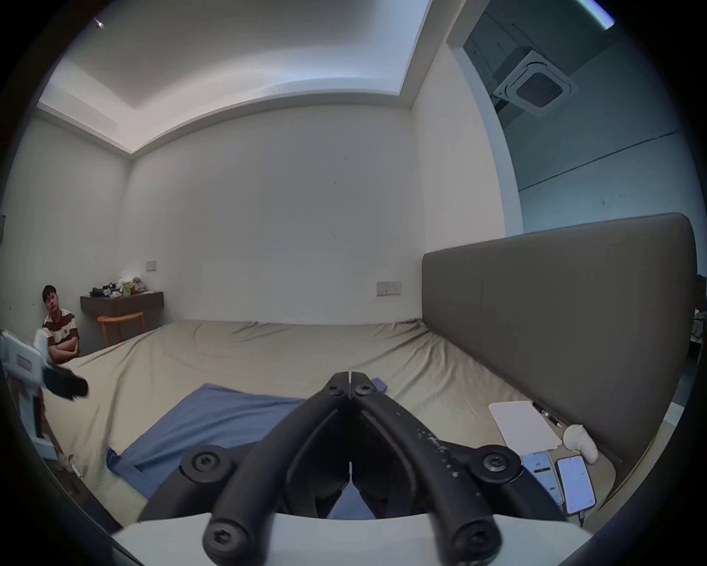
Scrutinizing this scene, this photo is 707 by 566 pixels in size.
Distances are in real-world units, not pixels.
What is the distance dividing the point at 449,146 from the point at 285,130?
1.305 metres

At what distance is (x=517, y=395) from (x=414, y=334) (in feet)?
2.498

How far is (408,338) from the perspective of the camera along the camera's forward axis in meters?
1.146

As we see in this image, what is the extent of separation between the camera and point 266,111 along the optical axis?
136.6 cm

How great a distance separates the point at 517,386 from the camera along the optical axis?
0.489 metres

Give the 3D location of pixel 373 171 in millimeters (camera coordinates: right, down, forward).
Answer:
(151, -855, 1446)

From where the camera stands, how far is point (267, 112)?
137.3 cm

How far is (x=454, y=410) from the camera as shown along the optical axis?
18.72 inches

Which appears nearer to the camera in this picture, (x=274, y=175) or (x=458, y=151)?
(x=458, y=151)

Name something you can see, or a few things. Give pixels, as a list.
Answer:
- white tablet [521,425]
- headboard [555,317]

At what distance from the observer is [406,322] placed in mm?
1471

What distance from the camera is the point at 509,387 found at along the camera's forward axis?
0.516 meters

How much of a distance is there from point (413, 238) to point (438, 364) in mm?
973

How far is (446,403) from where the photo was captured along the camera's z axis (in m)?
0.516

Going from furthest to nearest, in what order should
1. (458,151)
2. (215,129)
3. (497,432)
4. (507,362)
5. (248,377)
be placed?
1. (215,129)
2. (458,151)
3. (248,377)
4. (507,362)
5. (497,432)

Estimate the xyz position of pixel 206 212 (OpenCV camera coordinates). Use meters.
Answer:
(-1.230, -0.591, 1.401)

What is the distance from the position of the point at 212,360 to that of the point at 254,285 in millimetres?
775

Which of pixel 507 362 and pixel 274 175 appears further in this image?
pixel 274 175
